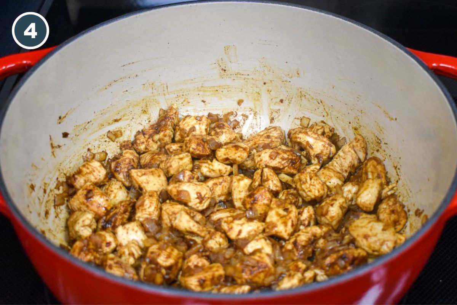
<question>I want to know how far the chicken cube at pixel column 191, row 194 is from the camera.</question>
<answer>476 millimeters</answer>
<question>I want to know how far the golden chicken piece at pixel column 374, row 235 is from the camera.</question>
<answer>442 millimeters</answer>
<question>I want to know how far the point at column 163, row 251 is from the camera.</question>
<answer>436 millimeters</answer>
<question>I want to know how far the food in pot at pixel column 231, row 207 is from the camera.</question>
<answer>500 millimeters</answer>
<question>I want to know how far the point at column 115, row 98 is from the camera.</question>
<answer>530 millimeters</answer>
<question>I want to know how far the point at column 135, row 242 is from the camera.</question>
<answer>454 millimeters</answer>
